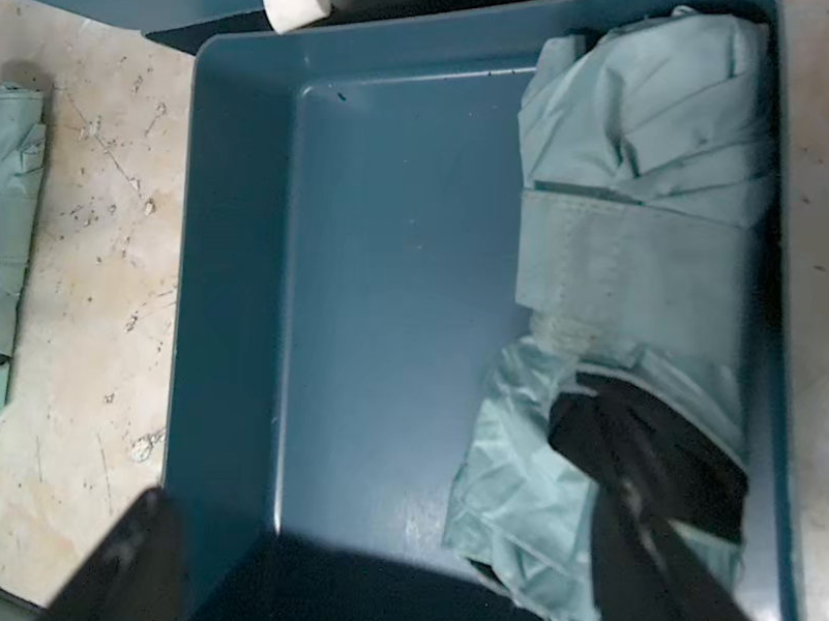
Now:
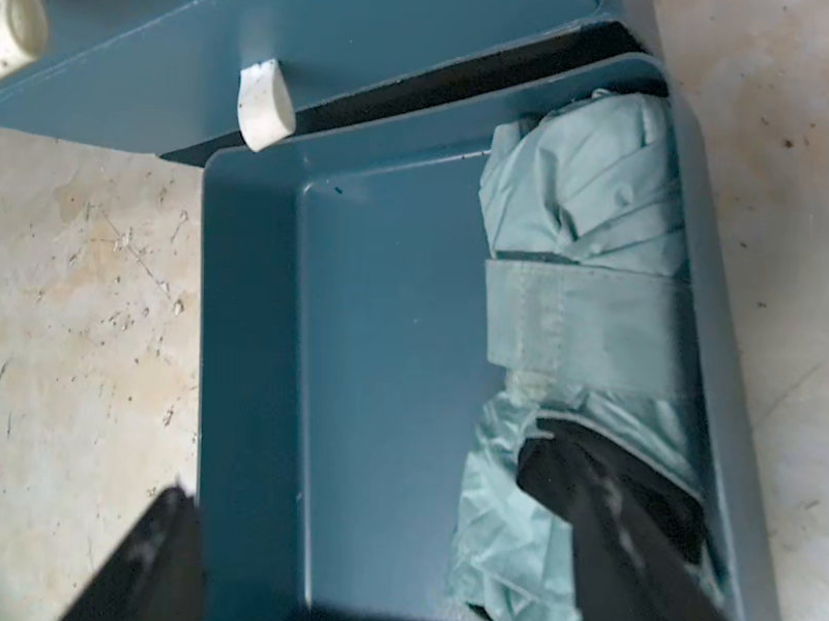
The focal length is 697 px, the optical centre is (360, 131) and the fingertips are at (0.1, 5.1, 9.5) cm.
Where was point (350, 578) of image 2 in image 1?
[325, 508]
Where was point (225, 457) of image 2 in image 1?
[197, 375]
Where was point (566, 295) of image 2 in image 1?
[624, 238]
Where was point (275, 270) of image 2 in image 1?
[267, 178]
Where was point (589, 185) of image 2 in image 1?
[660, 116]
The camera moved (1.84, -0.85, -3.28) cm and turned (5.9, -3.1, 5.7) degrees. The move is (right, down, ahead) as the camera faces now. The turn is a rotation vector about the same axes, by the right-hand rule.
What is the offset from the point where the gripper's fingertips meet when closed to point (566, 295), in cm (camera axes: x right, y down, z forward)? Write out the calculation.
Match in image 1: (624, 238)
Lens distortion: small
Without the rotation = (624, 238) rotated by (-5.9, 3.1, -5.7) degrees = (687, 286)
Disparity in x = 687 − 566 = 121 px
Pixels from centre = 687 − 360 = 327 px
Depth = (focal length × move right − pixels from centre × move ahead) ÷ disparity = (697 × 1.84 − 327 × (-3.28)) ÷ 121 = (1282.48 − (-1072.56)) ÷ 121 = 2355.04 ÷ 121 = 19.5 cm
Right of the camera ≈ 5.7 cm
Down from the camera ≈ 4.3 cm
From the fingertips = (right, down, depth) − fingertips = (5.7, 4.3, 19.5) − (0.1, 5.1, 9.5) = (5.6, -0.8, 10.0) cm
If I closed now, would that point be between the fingertips? no
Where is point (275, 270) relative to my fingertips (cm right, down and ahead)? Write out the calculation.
Match in image 1: (267, 178)
Lens distortion: small
Without the rotation = (267, 178) rotated by (-5.9, 3.1, -5.7) degrees = (313, 258)
Disparity in x = 313 − 275 = 38 px
Pixels from centre = 313 − 360 = -47 px
Depth = (focal length × move right − pixels from centre × move ahead) ÷ disparity = (697 × 1.84 − (-47) × (-3.28)) ÷ 38 = (1282.48 − 154.16) ÷ 38 = 1128.32 ÷ 38 = 29.7 cm
Right of the camera ≈ -3.6 cm
Down from the camera ≈ 5.6 cm
From the fingertips = (right, down, depth) − fingertips = (-3.6, 5.6, 29.7) − (0.1, 5.1, 9.5) = (-3.7, 0.5, 20.2) cm
If I closed now, would that point be between the fingertips? no
